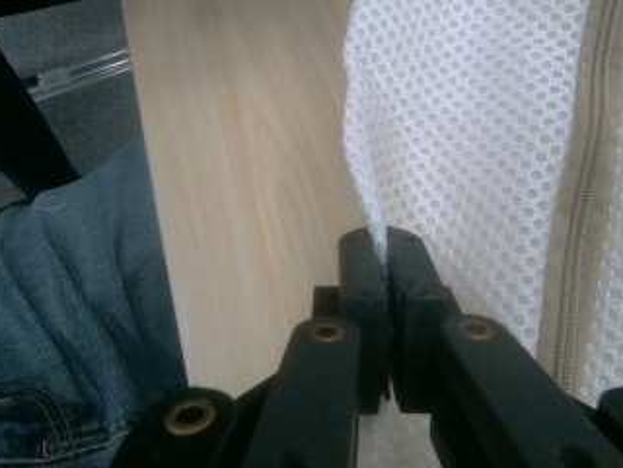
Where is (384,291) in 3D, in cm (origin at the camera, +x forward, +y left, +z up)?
(8.1, -1.4, -1.1)

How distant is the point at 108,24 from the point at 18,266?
1.64 metres

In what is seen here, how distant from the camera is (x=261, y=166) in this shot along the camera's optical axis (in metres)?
0.23

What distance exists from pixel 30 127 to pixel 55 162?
5.5 centimetres

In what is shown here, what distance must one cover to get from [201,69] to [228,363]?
179 mm

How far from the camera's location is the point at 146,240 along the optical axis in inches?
10.71

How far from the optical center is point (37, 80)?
1.53 meters

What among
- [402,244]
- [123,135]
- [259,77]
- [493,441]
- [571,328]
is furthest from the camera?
[123,135]

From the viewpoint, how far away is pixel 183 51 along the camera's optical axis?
27.5 cm

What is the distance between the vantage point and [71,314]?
0.26 m

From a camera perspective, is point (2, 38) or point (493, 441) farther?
point (2, 38)

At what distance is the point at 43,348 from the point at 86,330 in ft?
0.08

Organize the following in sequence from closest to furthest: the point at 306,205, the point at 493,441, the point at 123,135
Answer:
the point at 493,441 < the point at 306,205 < the point at 123,135

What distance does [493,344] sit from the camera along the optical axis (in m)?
0.07

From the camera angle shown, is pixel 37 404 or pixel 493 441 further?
pixel 37 404

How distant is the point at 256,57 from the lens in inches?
10.36

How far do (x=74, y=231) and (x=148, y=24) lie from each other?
14.6cm

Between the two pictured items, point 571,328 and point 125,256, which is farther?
point 125,256

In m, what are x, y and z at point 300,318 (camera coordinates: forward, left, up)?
(0.191, 0.004, -0.038)

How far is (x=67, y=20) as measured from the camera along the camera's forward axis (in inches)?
64.52

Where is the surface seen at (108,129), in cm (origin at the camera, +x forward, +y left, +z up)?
(139.0, 64.7, 33.3)

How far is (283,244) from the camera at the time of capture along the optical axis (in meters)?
0.21

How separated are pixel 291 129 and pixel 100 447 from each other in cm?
19.4
